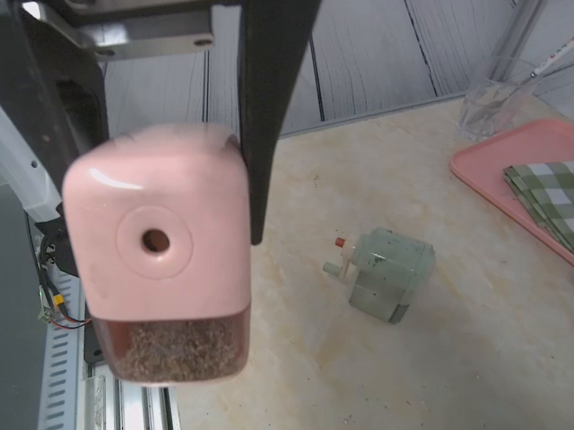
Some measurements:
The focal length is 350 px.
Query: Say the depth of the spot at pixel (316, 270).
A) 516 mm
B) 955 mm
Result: A) 516 mm
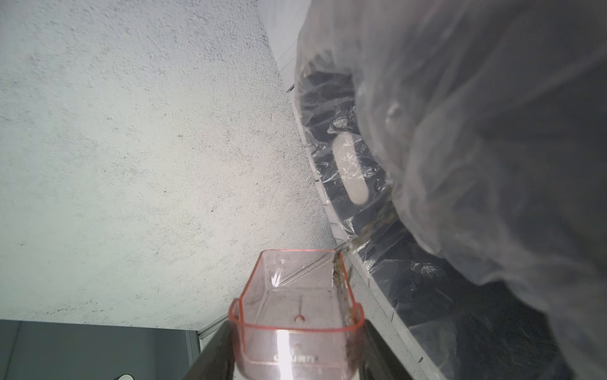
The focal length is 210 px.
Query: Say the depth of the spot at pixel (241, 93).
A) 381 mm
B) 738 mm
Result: A) 381 mm
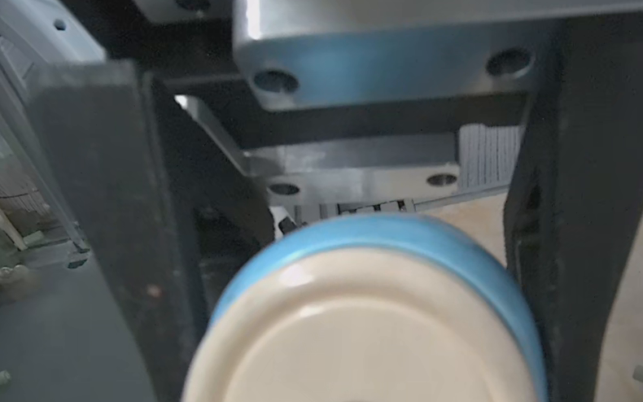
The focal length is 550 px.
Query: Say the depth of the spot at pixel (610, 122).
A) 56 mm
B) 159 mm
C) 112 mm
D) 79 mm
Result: D) 79 mm
